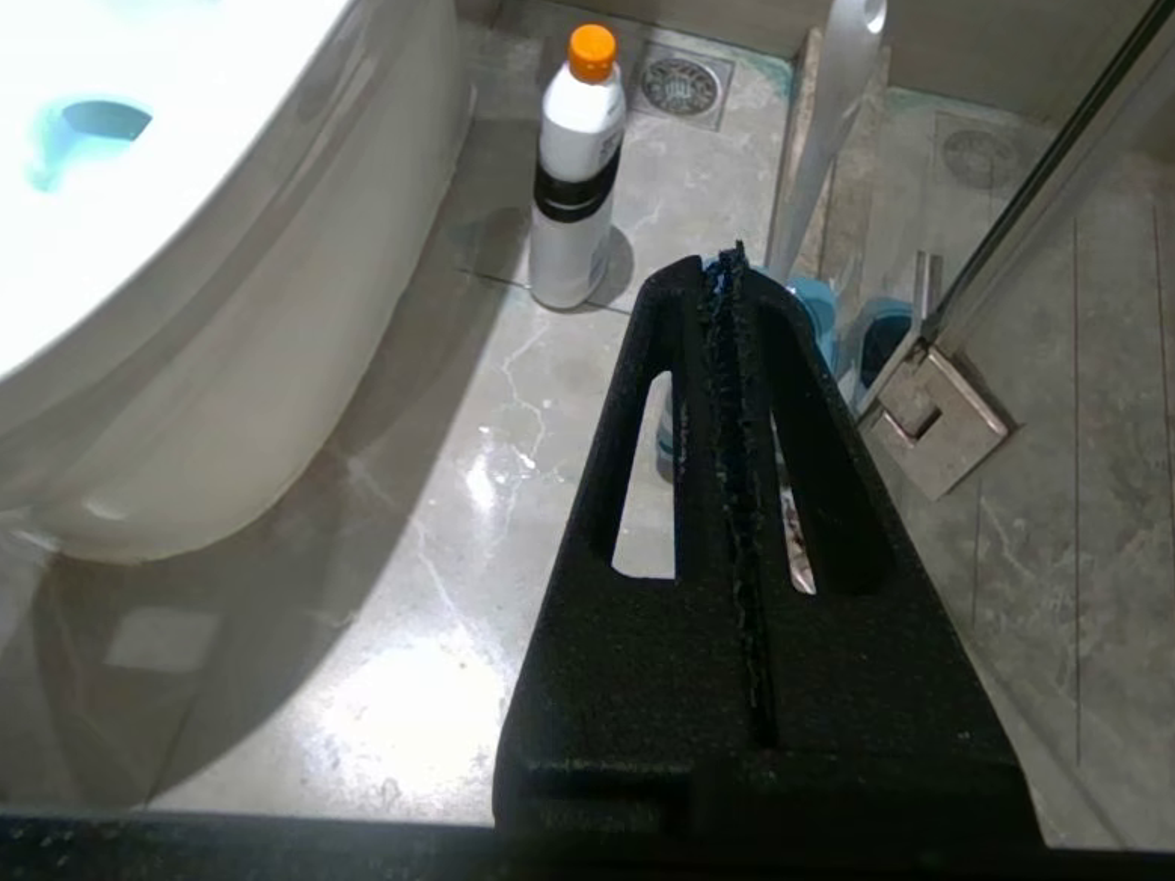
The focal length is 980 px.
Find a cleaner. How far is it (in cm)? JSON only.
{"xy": [573, 174], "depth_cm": 70.2}
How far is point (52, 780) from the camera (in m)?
0.65
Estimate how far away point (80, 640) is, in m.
0.70
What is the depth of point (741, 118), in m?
1.00
